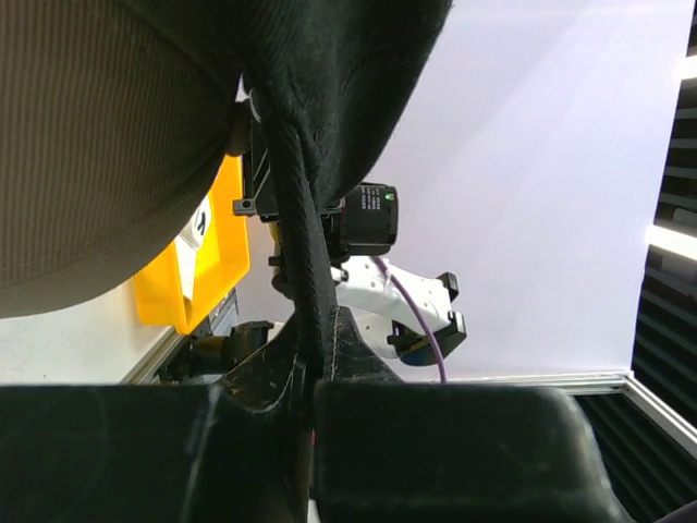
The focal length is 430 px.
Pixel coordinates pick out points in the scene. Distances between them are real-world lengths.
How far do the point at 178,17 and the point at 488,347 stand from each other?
102.8 centimetres

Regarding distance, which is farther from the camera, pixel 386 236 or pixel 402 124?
pixel 402 124

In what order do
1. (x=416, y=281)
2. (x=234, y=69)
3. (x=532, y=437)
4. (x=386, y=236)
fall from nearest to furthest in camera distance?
(x=532, y=437)
(x=234, y=69)
(x=386, y=236)
(x=416, y=281)

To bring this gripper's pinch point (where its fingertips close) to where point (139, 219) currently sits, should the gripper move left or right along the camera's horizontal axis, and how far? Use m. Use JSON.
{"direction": "left", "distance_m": 0.048}

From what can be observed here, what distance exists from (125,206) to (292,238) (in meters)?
0.044

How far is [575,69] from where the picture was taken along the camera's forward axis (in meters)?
0.825

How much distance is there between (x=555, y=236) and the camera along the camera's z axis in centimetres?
92.7

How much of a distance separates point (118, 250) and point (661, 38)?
41.62 inches

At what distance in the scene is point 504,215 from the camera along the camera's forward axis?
916 mm

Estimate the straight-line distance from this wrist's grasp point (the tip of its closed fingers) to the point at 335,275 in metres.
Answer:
0.298

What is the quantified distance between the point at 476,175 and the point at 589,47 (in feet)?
1.028

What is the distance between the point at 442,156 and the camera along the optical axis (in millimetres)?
883

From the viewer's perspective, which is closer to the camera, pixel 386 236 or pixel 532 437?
pixel 532 437

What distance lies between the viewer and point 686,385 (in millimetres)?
2372

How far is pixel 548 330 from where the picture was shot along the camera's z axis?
3.253 feet

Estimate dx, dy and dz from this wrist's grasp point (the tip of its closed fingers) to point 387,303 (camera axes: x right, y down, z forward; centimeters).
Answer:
(6.1, 2.8, 36.3)

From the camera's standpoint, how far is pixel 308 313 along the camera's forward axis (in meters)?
0.101

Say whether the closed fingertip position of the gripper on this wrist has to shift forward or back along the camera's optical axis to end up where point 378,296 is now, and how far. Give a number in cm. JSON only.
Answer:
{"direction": "forward", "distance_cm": 34.8}

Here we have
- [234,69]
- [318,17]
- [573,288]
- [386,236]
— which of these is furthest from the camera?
[573,288]

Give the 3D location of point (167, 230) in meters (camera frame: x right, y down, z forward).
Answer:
(-0.053, -0.011, 0.131)

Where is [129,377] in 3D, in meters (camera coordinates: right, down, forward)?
(-0.256, 0.135, 0.514)

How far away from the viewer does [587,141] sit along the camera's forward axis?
86.5cm

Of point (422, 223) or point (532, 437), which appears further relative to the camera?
point (422, 223)

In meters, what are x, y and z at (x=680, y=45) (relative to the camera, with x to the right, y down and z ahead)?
(0.650, -0.422, 0.812)

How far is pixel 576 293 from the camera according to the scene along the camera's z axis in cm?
96.4

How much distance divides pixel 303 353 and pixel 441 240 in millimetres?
873
